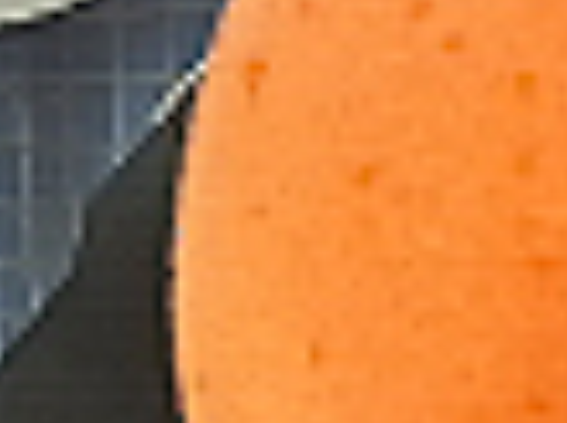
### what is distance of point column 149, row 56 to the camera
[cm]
Approx. 72.9 cm.

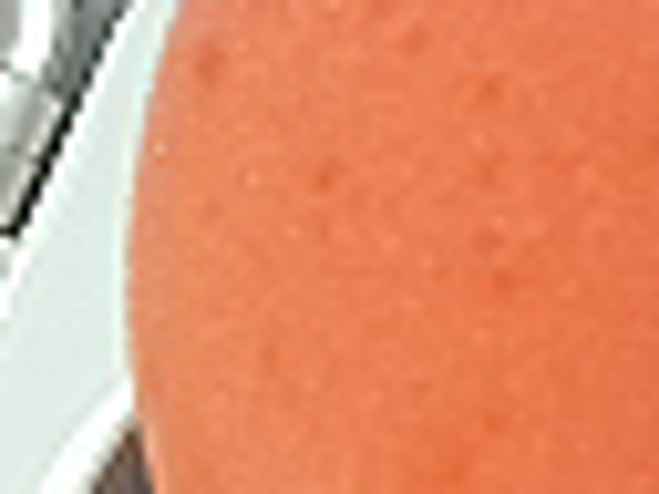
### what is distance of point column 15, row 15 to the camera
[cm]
Approx. 26.8 cm.

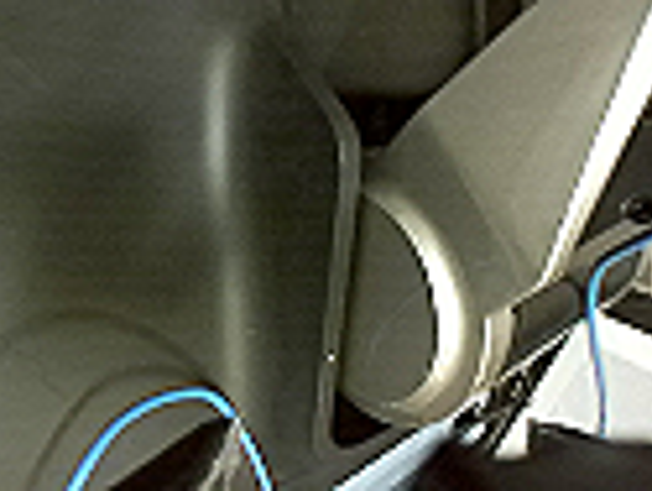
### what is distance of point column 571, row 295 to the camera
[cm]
Approx. 22.6 cm.

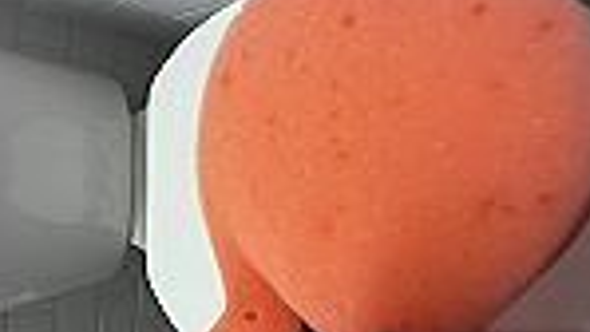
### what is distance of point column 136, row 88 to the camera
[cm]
Approx. 69.7 cm.

